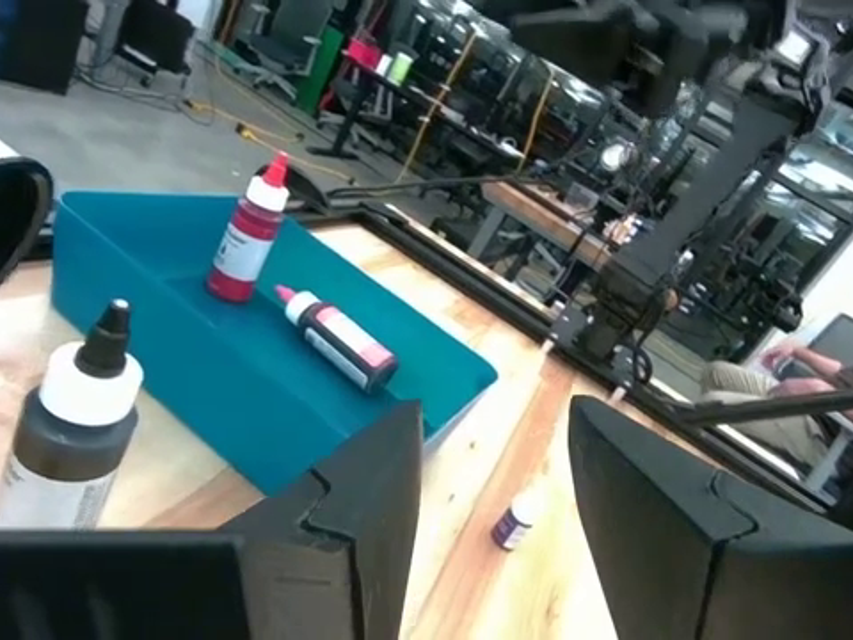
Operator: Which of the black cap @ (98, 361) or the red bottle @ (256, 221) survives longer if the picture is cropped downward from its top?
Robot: the black cap
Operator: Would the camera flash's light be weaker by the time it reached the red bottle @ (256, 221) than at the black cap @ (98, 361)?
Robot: yes
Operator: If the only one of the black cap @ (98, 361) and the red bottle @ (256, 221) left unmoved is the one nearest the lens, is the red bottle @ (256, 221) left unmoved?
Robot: no
